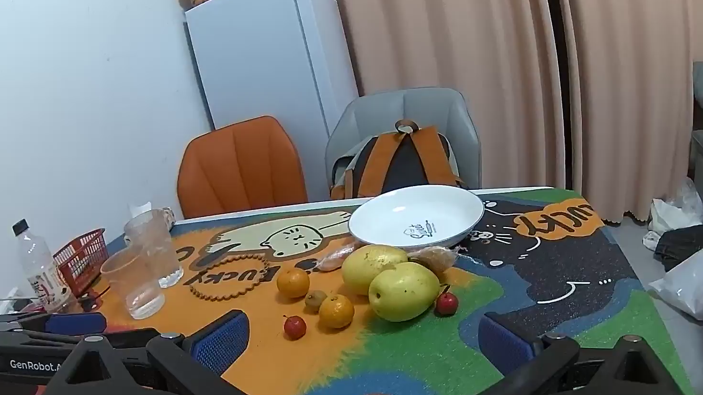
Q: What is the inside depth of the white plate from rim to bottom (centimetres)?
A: 3.3
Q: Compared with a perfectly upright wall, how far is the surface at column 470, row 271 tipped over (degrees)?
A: 90
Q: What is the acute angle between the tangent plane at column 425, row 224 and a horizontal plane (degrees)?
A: 3
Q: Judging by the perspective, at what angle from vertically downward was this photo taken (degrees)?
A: 69
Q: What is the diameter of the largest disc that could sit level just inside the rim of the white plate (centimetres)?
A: 18.6
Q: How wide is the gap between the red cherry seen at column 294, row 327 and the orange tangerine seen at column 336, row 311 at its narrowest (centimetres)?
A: 1.7
